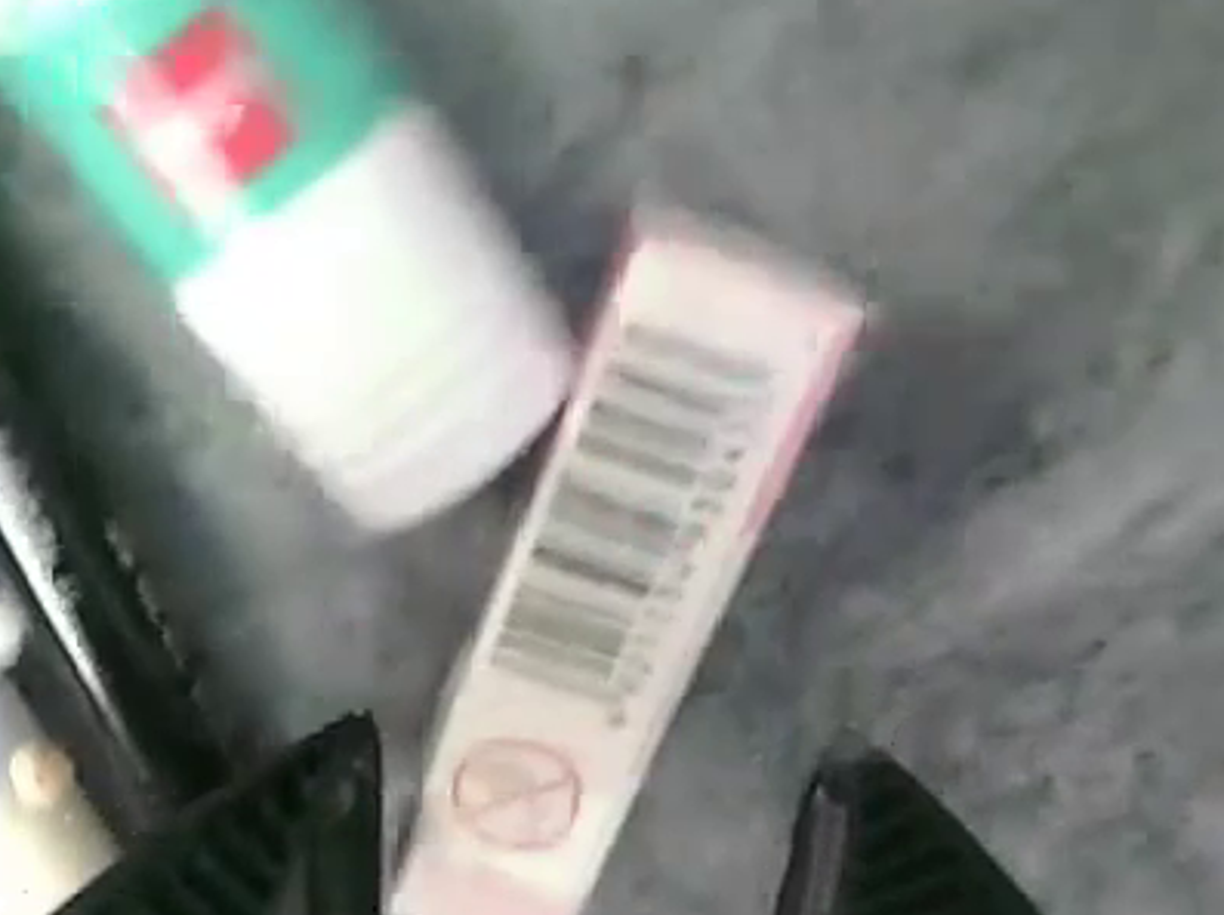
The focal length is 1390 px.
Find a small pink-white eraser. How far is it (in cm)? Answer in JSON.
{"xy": [636, 562], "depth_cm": 10.0}
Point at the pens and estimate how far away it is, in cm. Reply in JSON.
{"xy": [41, 580], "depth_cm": 11.0}
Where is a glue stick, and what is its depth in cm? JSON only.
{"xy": [211, 103], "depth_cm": 8.4}
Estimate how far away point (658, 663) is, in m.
0.104
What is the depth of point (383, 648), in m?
0.122
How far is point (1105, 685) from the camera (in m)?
0.119
